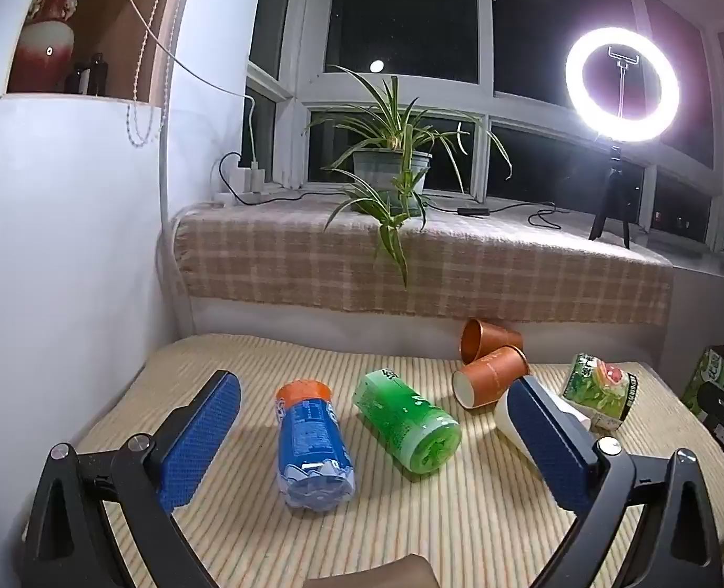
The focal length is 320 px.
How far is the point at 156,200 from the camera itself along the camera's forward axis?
0.449m

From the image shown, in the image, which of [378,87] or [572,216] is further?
[572,216]

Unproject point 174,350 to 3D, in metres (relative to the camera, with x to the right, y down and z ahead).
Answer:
(-0.306, 0.094, 0.460)

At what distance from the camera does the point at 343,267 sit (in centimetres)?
47.4

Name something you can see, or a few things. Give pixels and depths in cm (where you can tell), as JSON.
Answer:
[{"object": "green cup", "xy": [407, 427], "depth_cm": 27.7}, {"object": "blue cup", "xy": [312, 451], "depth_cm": 23.9}, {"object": "white wall", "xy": [54, 267]}, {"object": "white cup", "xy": [507, 420]}]

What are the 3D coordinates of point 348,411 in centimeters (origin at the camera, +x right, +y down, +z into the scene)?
(-1.7, 14.2, 37.4)

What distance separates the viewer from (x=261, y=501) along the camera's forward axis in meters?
0.242

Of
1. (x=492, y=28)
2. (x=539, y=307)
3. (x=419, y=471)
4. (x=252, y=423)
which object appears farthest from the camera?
(x=492, y=28)

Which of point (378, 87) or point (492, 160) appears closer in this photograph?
point (378, 87)

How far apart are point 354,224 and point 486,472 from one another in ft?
1.203

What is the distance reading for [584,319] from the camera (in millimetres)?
473

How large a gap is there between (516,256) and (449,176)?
0.822 m

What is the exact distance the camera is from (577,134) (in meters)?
0.993

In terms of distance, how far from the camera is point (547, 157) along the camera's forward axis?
3.520 feet

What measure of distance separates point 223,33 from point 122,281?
0.553m

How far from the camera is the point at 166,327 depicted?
0.513 metres

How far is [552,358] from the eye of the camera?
503 mm

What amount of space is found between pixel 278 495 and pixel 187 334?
40.2 centimetres
